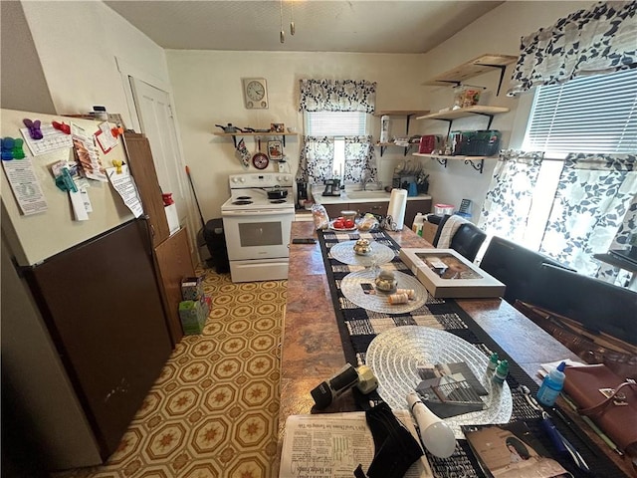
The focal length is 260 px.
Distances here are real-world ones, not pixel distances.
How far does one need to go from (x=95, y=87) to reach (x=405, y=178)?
3031mm

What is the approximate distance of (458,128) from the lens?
2.60m

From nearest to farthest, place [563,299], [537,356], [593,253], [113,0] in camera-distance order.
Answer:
[537,356] < [563,299] < [593,253] < [113,0]

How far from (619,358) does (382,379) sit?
654 mm

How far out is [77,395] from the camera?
1.12 m

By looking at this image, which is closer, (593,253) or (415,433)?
(415,433)

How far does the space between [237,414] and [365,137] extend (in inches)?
123

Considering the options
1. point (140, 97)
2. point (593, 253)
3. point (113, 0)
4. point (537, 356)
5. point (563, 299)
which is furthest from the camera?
point (140, 97)

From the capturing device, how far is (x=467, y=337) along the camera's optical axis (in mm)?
848

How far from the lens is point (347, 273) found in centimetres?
126

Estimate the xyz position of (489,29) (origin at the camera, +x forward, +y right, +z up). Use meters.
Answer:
(2.12, 1.41, 1.73)

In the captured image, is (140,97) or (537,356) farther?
(140,97)

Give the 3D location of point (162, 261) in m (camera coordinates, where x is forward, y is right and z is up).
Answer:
(1.83, -1.10, -0.16)

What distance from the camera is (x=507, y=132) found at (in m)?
2.02

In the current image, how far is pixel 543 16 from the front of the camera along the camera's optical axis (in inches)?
66.1

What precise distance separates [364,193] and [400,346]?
110 inches

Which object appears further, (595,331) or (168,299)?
(168,299)

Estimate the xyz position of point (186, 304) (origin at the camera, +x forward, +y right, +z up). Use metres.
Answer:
(2.12, -1.08, -0.54)

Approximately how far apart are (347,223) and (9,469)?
1.96 metres

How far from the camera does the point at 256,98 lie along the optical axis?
9.96ft

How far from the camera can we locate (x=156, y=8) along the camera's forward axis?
1970 millimetres

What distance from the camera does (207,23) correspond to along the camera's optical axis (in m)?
2.23

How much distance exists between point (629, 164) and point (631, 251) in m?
0.43
